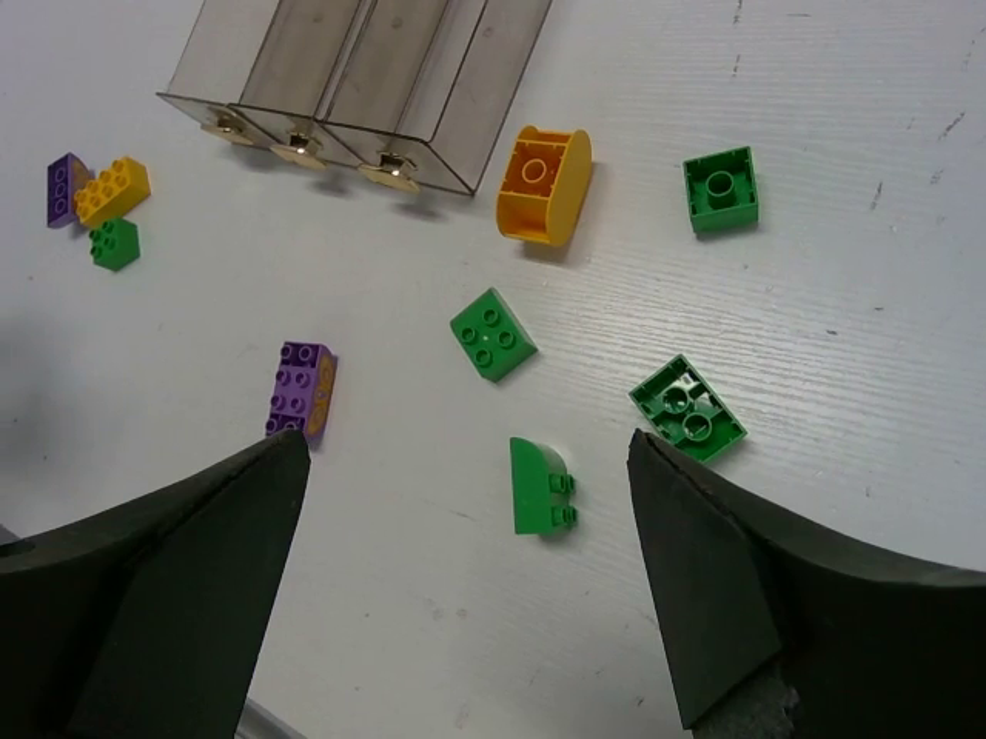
open gripper how much for the studs-up brick at (120, 185)? Round it. Write numbers in words. -> four centimetres
The green brick at (680, 404) is how far from the purple lego at (305, 370)? Round it. Write numbers in words. -> twenty-three centimetres
What would the studs-up brick at (120, 185) measure tip to tip? Round it. Write numbers in words. -> seven centimetres
